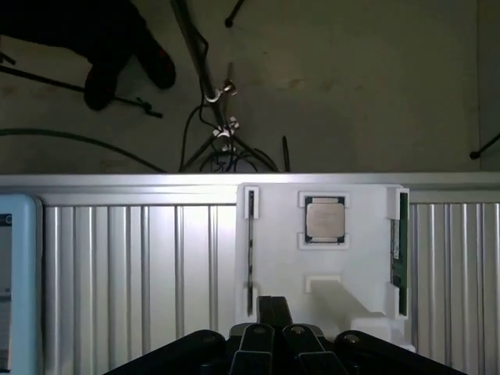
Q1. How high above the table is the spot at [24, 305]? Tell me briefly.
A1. Its height is 3.6 cm.

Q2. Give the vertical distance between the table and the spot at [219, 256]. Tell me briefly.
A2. It's 0.0 cm up.

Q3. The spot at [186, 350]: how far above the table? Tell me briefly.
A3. Its height is 26.6 cm.

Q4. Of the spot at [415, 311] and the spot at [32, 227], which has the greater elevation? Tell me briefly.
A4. The spot at [32, 227] is higher.

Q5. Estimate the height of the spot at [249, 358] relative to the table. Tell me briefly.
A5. Its height is 27.4 cm.

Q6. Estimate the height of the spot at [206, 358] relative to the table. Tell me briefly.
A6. Its height is 26.2 cm.

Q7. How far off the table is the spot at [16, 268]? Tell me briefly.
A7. Its height is 3.6 cm.

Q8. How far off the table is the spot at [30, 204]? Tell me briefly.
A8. It's 3.3 cm up.

